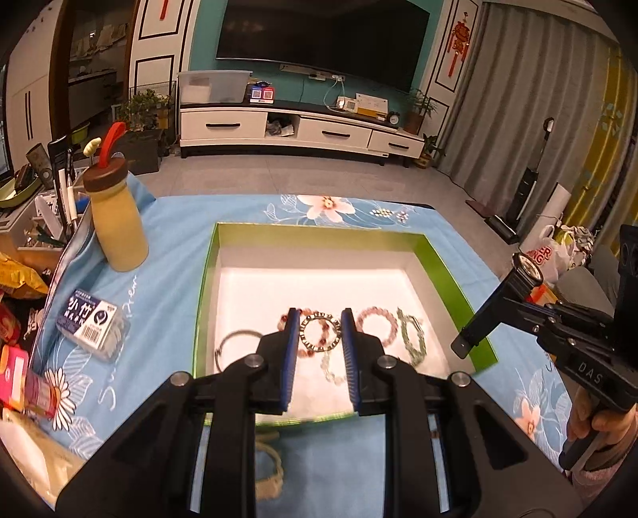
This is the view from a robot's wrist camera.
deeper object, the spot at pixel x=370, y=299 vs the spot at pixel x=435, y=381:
the spot at pixel x=370, y=299
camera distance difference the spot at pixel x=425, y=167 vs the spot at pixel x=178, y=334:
84.2 in
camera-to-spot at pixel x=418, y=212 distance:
21.3 in
